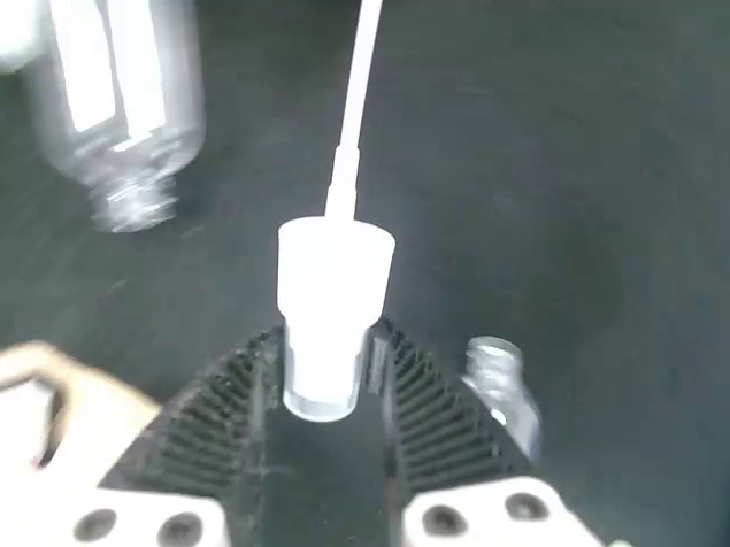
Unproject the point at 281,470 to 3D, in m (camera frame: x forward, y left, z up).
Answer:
(0.232, 0.037, -0.087)

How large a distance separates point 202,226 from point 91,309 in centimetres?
5.2

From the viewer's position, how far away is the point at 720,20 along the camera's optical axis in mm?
225

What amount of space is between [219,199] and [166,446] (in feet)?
0.407

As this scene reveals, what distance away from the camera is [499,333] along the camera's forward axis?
23.9 centimetres

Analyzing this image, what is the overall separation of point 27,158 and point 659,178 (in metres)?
0.255

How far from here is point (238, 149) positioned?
0.634 ft

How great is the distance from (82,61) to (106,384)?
0.121 meters

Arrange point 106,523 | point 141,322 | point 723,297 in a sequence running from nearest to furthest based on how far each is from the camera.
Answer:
point 106,523
point 141,322
point 723,297

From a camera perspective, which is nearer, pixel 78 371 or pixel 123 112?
pixel 123 112

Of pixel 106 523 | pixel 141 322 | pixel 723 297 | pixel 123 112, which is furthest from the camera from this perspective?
pixel 723 297

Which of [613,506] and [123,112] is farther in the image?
[613,506]

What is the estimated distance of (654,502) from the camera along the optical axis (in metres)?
0.288

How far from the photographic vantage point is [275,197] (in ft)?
0.658

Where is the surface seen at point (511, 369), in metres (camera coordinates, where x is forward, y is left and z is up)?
(0.232, -0.064, -0.042)

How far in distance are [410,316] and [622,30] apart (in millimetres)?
147

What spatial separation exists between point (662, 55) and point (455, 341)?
151mm

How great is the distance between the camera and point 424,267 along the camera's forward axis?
22.3 centimetres

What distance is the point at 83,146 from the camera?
0.156m

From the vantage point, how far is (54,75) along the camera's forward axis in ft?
0.501

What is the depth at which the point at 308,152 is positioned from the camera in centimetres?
19.9

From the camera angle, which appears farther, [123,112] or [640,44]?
[640,44]

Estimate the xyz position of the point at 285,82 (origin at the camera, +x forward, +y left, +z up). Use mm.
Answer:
(190, 29, 70)
